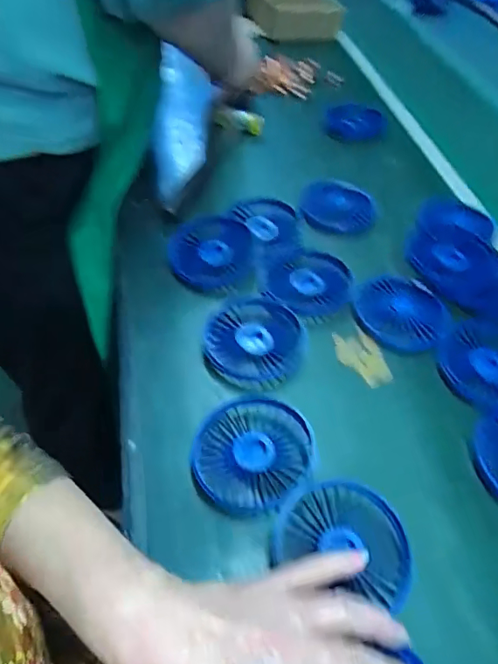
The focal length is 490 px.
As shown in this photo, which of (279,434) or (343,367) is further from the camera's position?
(343,367)

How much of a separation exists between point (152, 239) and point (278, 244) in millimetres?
129

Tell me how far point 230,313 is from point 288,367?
7.5 centimetres

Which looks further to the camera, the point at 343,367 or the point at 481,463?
the point at 343,367

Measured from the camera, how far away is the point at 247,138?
26.73 inches

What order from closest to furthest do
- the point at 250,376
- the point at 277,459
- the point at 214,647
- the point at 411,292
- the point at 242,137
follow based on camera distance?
1. the point at 214,647
2. the point at 277,459
3. the point at 250,376
4. the point at 411,292
5. the point at 242,137

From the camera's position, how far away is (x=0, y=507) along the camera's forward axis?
0.291 meters

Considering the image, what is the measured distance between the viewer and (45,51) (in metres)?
0.413

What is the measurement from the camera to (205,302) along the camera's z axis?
0.459 meters

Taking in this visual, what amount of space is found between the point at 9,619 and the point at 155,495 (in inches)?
4.93

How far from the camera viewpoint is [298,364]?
42.5cm

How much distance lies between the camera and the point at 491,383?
1.396 feet

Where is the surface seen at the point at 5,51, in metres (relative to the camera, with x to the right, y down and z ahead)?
(-0.197, -0.227, 0.400)

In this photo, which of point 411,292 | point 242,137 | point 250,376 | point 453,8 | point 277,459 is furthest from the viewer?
point 453,8

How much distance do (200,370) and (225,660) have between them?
225mm

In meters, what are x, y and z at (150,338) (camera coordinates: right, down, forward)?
(-0.090, 0.006, 0.450)

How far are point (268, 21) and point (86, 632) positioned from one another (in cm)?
91.9

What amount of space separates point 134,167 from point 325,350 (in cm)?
28.6

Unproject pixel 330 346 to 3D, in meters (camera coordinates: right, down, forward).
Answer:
(0.073, 0.013, 0.443)

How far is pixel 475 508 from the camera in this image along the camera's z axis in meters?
0.364

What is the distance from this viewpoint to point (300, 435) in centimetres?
36.4

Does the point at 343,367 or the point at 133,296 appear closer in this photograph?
the point at 343,367

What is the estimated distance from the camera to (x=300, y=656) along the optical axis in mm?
240
